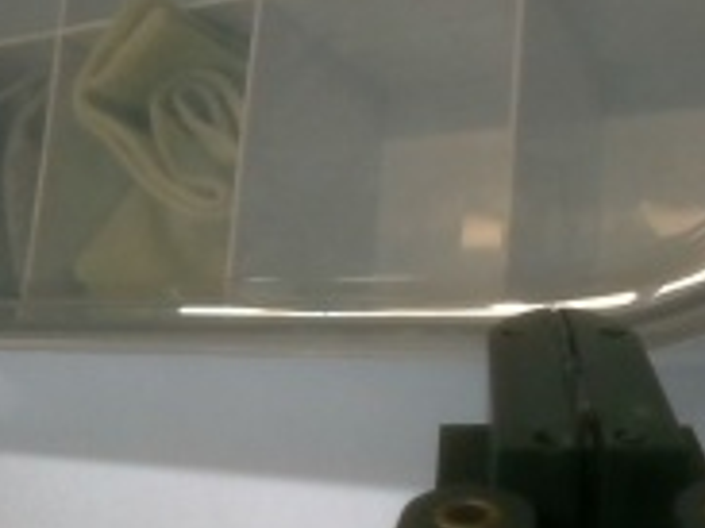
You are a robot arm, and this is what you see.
Is the surface at column 217, row 514 more in the foreground than the surface at column 541, row 479? Return a boolean.
false
Is the surface at column 109, row 368 more in the foreground than the surface at column 610, row 90? Return a boolean.
false
How much distance separates the camera from the surface at column 414, row 159?
0.217 m
what's the real distance the surface at column 109, row 368 to the surface at column 441, row 90
0.137 m
At what distance from the camera does the surface at column 479, row 186 appear?
0.209 m
Would the surface at column 441, row 90 be more than 0.1 m from the camera in this shot? Return a boolean.
true
Length of the straight line joining the surface at column 610, row 90 and the surface at column 479, row 186?
0.039 m
